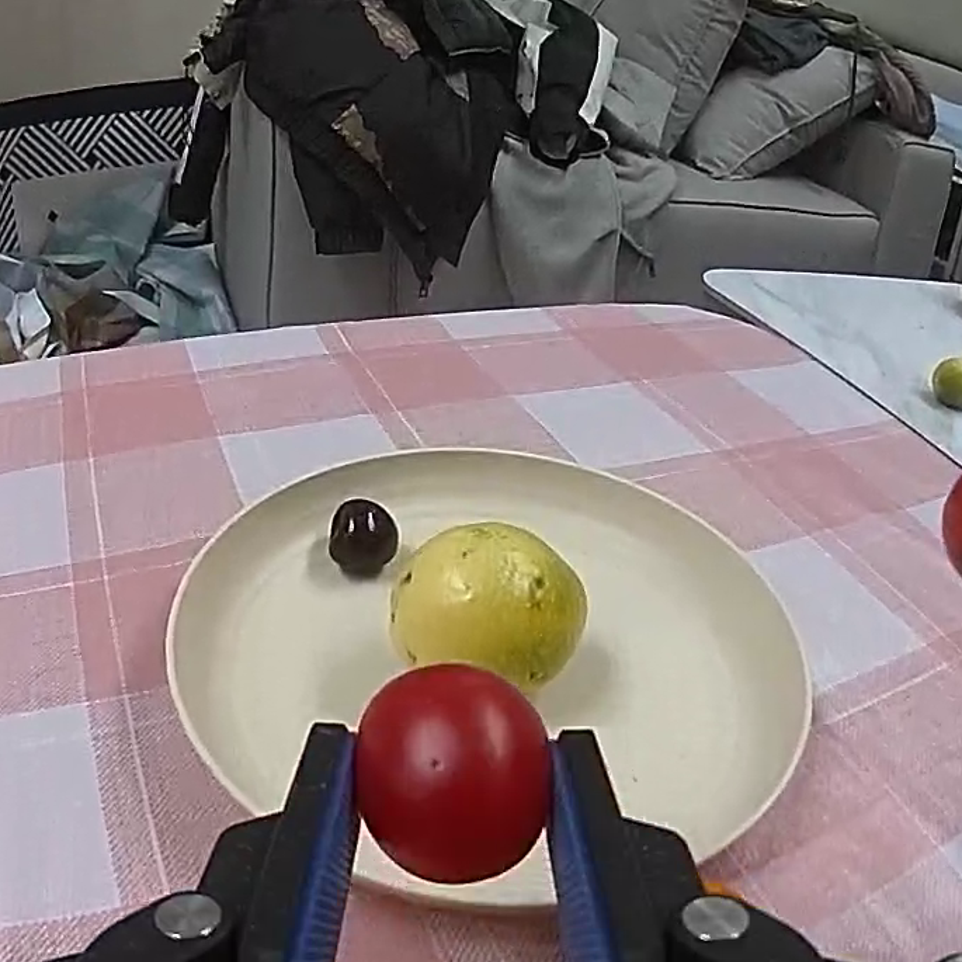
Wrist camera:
Find the true width of the red tomato located at <455, 760>.
=> 2.6cm.
What's the camera's distance to the plate located at <688, 677>?
=> 27.9cm.
Find the real distance, not the image one, between the plate located at <688, 677> and the red tomato located at <455, 760>.
=> 18.9cm.
